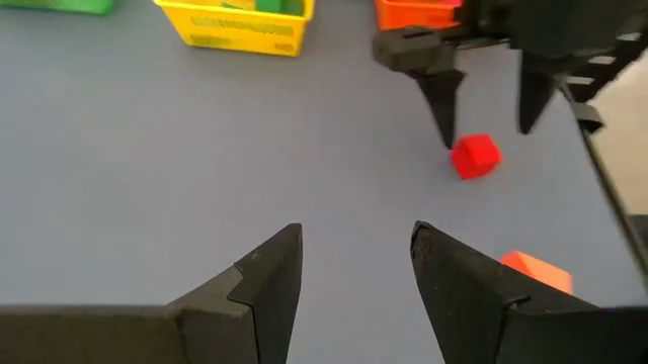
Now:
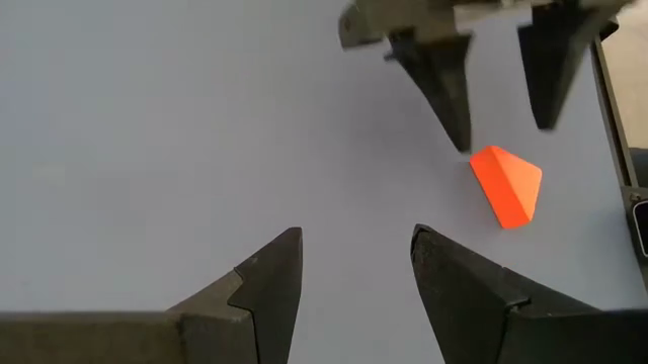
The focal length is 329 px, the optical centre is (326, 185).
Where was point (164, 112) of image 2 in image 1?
[208, 233]
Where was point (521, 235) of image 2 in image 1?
hidden
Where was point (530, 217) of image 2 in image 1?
hidden
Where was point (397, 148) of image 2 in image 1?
hidden
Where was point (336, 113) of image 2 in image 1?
[366, 223]
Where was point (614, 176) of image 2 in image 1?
[633, 265]
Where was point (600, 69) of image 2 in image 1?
[596, 161]
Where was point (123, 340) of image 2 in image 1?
on the gripper
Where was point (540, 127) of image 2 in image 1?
moved
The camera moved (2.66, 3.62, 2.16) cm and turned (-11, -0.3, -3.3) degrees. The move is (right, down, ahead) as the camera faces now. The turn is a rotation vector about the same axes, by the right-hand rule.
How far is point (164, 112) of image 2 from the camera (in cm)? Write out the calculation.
Same point in image 1: (208, 233)
Lens distortion: small
With the camera's turn undone = (208, 233) rotated by (11, 0.3, 3.3) degrees = (210, 163)
Parallax in y = 163 − 112 = 51 px
Pixels from centre = 163 − 185 = -22 px
Depth = (focal length × move down − pixels from centre × move ahead) / parallax = (329 × 3.62 − (-22) × 2.16) / 51 = (1190.98 − (-47.52)) / 51 = 1238.5 / 51 = 24.3 cm
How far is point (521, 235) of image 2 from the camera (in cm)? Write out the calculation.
Same point in image 1: hidden, so can't triangulate
Estimated depth ≈ 23.8 cm
